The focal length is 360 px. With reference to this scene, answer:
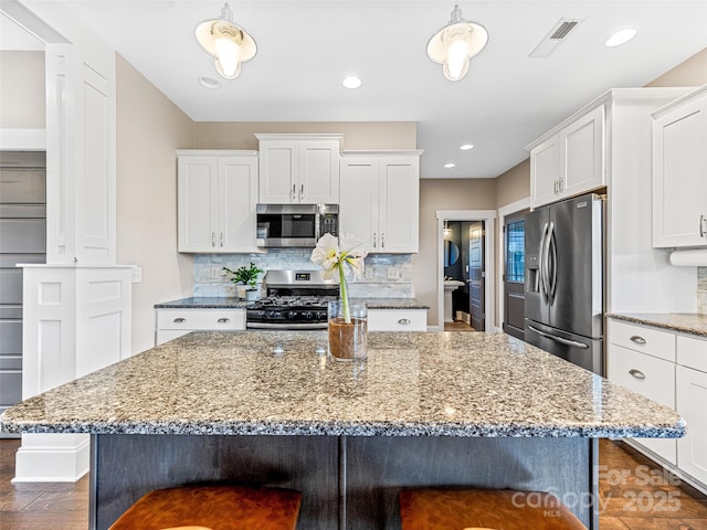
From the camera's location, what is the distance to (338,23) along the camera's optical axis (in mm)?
2145

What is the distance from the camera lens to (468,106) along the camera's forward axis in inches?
128

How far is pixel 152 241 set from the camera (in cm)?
296

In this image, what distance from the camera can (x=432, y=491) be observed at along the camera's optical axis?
89 cm

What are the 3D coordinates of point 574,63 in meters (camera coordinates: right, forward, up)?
(1.58, 2.56, 1.44)

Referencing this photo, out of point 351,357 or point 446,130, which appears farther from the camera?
point 446,130

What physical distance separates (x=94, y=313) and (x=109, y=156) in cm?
103

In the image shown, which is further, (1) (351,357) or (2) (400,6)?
(2) (400,6)

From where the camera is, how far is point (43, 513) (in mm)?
1801

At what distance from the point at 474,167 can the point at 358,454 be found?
5221mm

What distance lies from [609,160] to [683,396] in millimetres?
1511

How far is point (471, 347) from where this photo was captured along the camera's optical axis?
1419 millimetres

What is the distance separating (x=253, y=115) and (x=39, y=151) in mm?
1705

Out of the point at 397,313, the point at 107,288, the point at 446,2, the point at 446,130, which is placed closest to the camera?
the point at 446,2

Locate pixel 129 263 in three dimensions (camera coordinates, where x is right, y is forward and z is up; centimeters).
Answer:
(-164, 263, 1)

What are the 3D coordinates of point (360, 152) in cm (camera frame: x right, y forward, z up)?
(7, 336, 105)

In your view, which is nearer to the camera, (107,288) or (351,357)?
(351,357)

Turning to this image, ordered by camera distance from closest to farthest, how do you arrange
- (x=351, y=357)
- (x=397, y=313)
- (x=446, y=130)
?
1. (x=351, y=357)
2. (x=397, y=313)
3. (x=446, y=130)

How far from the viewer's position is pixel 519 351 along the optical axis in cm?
135

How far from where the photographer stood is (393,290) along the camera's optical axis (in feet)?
12.3

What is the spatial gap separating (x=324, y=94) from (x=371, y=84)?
1.43 ft

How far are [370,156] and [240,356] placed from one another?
2.57 meters

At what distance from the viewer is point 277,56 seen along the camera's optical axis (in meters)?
2.49
